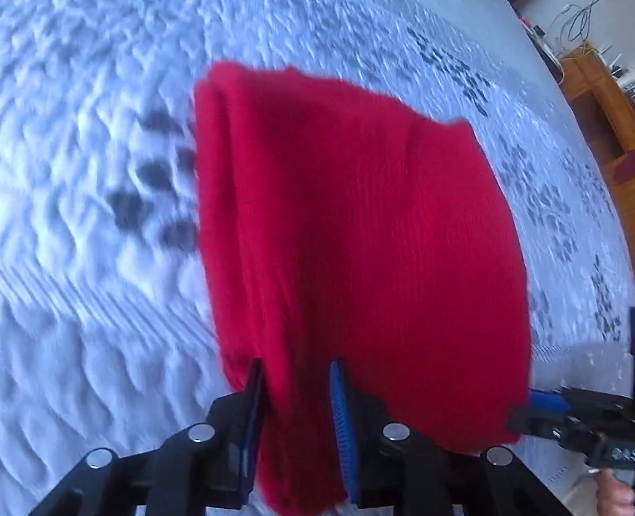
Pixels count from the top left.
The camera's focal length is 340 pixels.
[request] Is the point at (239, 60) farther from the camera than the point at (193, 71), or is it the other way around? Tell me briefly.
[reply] The point at (239, 60) is further.
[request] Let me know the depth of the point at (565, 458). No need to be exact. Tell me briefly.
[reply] Looks like 29 cm.
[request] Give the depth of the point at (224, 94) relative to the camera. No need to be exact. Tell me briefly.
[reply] Estimated at 17 cm.
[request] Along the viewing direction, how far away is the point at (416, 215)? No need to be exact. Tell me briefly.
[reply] About 20 cm from the camera.
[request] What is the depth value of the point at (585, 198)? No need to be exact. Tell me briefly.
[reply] I'd say 56 cm.
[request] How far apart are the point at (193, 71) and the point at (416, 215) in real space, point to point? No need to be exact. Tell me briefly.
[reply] It's about 18 cm.
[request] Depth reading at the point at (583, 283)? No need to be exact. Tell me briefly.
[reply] 41 cm from the camera.
